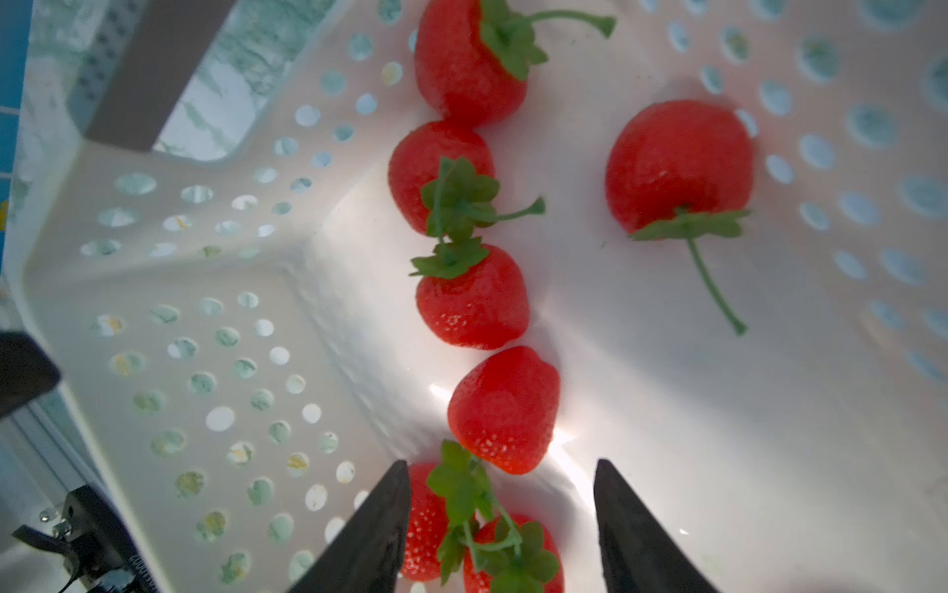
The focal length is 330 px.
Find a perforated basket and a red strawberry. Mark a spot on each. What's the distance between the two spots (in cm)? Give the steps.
Perforated basket: pixel (261, 371), depth: about 15.7 cm
Red strawberry: pixel (505, 400), depth: about 12.5 cm
Difference across the image: about 11.4 cm
Depth difference = 15.7 - 12.5 = 3.2 cm
Straight-line distance = sqrt(difference across the image^2 + depth difference^2) = sqrt(11.4^2 + 3.2^2) = 11.8 cm
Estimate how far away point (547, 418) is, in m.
0.130
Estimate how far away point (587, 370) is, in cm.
13.5
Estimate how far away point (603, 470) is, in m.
0.087
